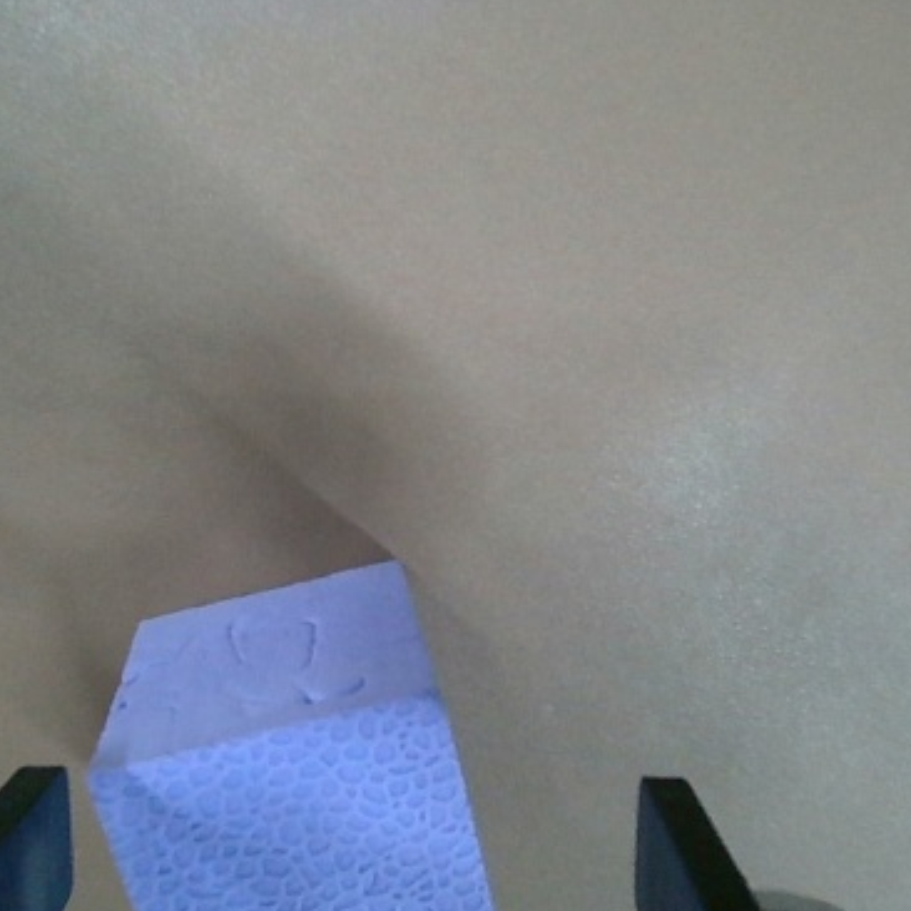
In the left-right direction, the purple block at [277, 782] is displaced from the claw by 12 mm to the left.
